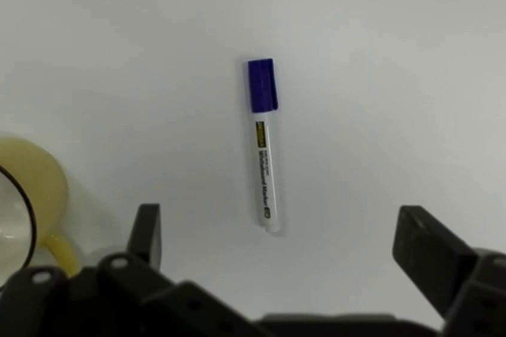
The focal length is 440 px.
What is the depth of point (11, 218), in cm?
34.5
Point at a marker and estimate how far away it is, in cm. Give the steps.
Location: (264, 97)
Edge pixels: (261, 59), (273, 232)
Size in pixels = sqrt((273 - 261)^2 + (232 - 59)^2) = 173 px
Physical size: about 12.9 cm
Depth = focal length * physical size / size in pixels = 440 * 12.9 / 173 = 32.8 cm
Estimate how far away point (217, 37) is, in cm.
31.6
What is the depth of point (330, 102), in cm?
32.7
